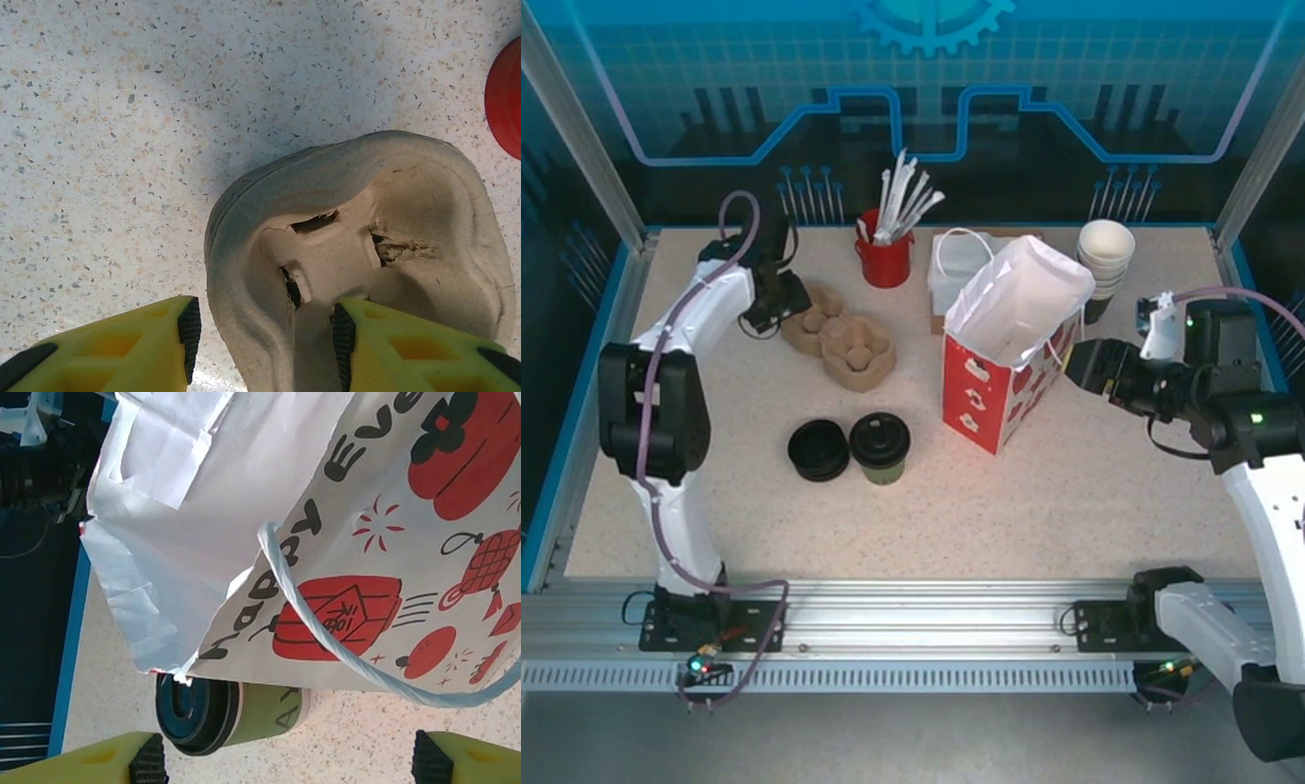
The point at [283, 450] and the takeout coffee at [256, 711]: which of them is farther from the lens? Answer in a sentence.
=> The takeout coffee at [256, 711], it's more distant.
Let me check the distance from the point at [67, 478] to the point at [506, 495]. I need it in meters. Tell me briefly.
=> Roughly 0.387 m.
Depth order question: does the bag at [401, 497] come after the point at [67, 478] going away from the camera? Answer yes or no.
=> no
